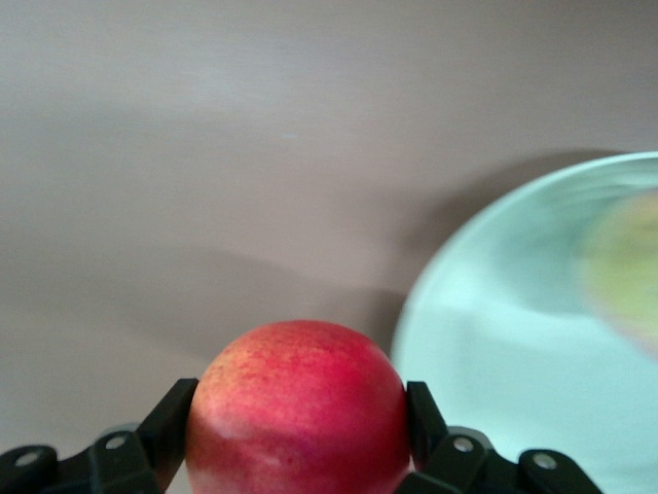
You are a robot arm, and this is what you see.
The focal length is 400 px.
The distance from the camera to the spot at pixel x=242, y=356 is 0.13 m.
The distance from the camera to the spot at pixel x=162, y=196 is 0.24 m.
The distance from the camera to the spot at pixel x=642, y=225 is 0.20 m.
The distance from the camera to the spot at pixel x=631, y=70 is 0.18 m.
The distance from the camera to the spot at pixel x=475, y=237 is 0.20 m.
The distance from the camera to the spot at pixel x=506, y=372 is 0.23 m.
